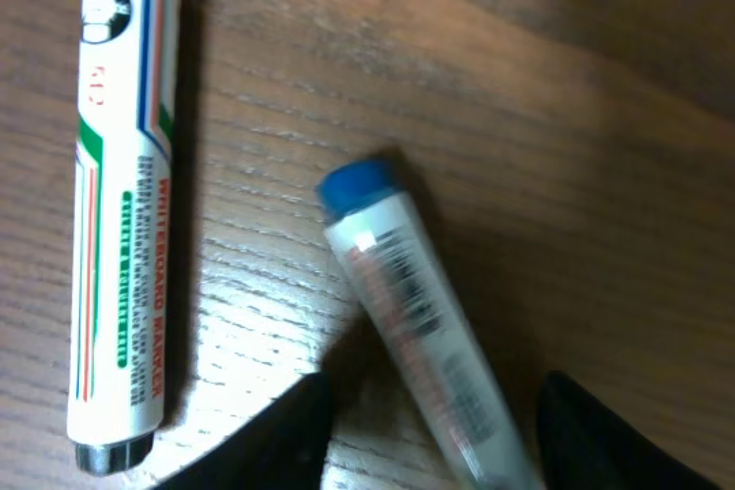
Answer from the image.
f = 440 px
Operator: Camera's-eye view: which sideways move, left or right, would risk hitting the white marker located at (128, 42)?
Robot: Left.
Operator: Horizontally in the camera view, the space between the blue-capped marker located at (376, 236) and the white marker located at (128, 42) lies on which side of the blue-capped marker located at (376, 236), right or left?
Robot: Left.
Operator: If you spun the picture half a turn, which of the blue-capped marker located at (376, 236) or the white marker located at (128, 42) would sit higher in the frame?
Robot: The blue-capped marker.
